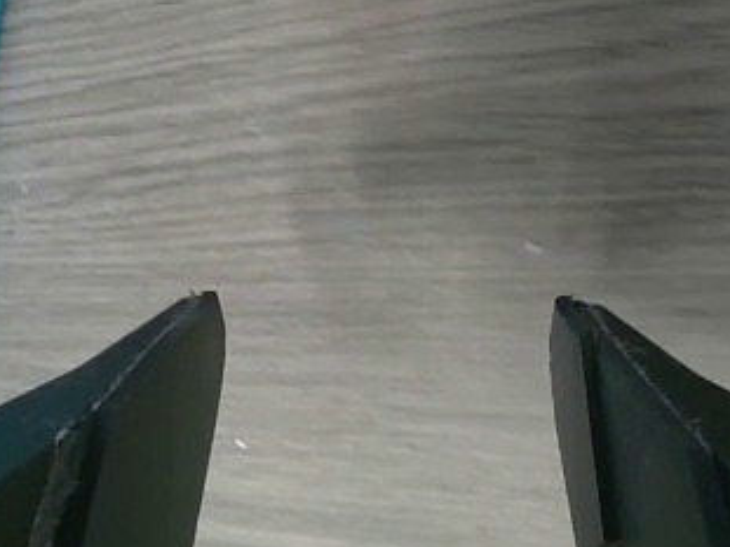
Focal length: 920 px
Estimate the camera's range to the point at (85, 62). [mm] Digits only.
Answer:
182
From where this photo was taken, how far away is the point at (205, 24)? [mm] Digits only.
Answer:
165
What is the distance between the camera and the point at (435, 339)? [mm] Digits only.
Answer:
177
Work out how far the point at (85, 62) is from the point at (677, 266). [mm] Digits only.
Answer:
119
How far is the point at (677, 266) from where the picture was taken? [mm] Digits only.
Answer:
148
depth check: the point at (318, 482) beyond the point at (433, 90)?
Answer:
Yes.
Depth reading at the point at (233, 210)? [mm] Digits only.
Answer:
184
